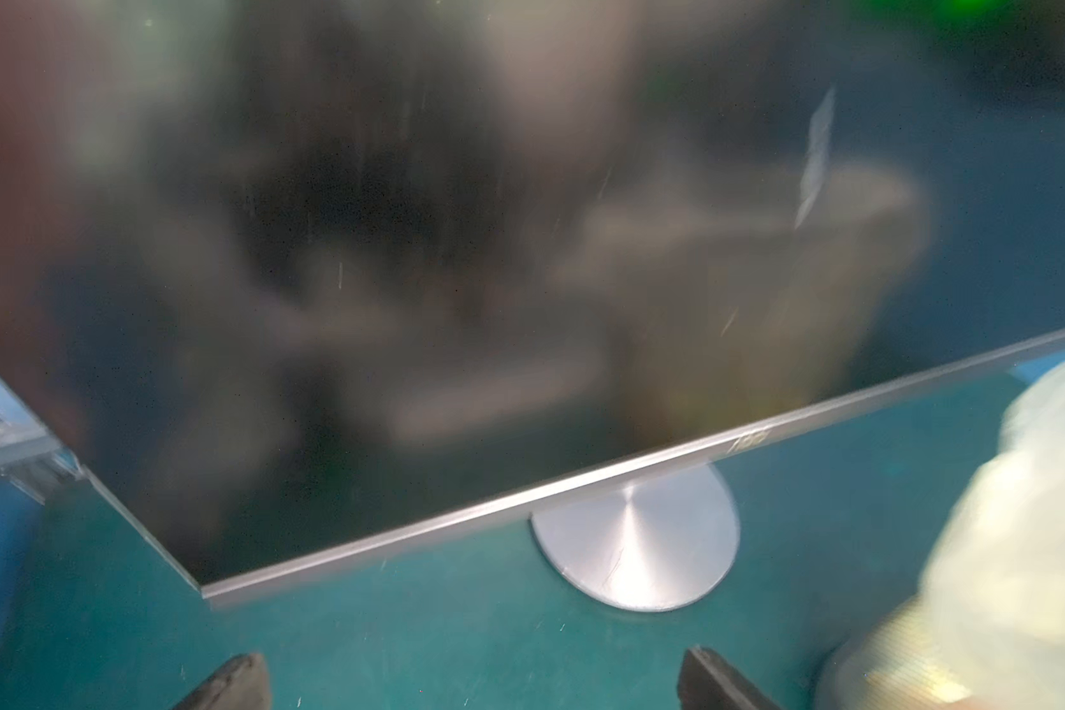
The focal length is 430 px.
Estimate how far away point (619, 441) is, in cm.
21.6
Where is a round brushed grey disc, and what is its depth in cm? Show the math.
Position in the image: (643, 545)
Edges: (562, 574), (736, 518)
Size in the image = √((736 − 562)² + (574 − 518)²) = 183 px
True size ≈ 17.2 cm
Depth = focal length × true size / size in the image = 430 × 17.2 / 183 = 40.4 cm
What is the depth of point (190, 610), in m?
0.397
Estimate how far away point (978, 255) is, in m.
0.195
